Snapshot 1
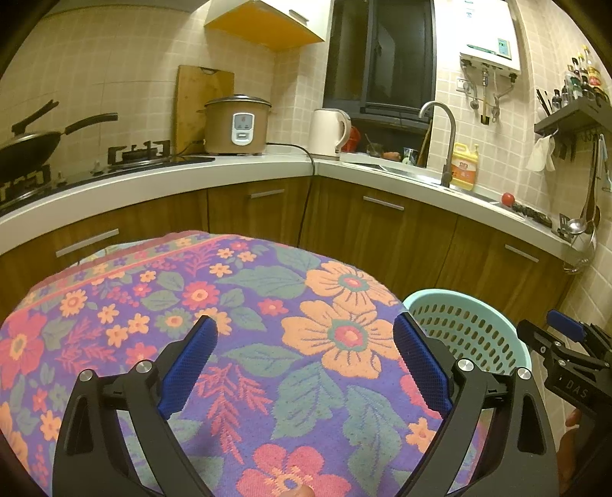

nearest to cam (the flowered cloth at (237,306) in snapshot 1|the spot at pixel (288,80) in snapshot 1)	flowered cloth at (237,306) in snapshot 1
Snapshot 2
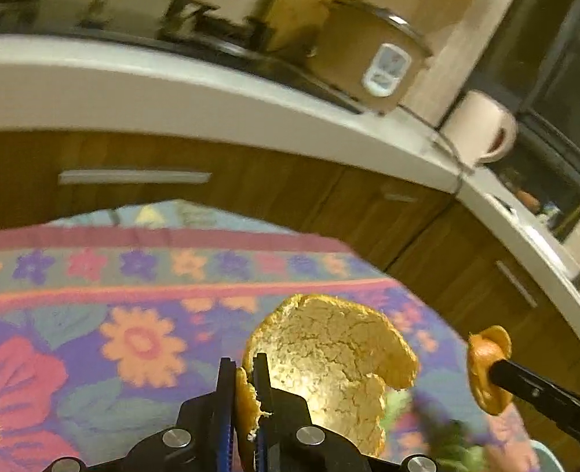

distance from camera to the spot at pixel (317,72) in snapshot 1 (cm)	112.2
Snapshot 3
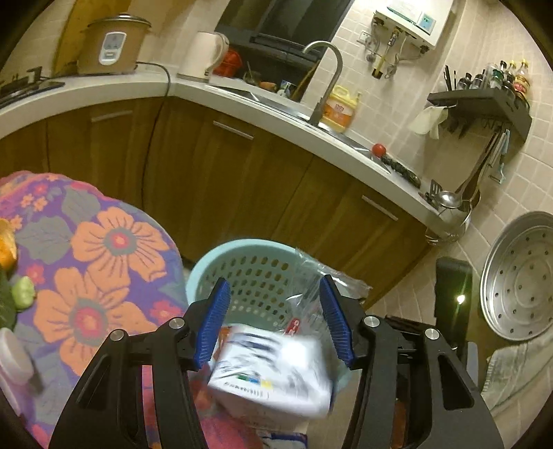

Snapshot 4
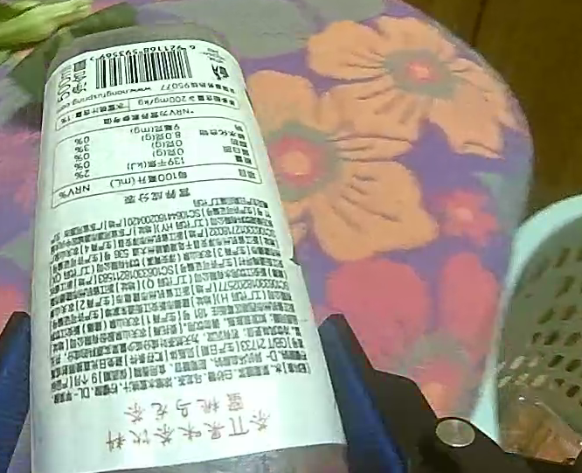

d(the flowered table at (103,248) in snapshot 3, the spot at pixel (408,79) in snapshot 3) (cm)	129.2
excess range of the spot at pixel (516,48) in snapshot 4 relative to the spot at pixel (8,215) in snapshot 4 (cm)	59.7
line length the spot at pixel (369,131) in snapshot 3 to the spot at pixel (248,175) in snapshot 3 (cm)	73.0
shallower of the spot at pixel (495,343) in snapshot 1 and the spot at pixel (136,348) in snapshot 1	spot at pixel (136,348) in snapshot 1
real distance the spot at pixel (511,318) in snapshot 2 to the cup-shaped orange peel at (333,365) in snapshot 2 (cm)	79.0
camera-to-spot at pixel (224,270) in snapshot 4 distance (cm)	10.2
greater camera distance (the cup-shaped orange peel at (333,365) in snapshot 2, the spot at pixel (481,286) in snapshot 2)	spot at pixel (481,286) in snapshot 2
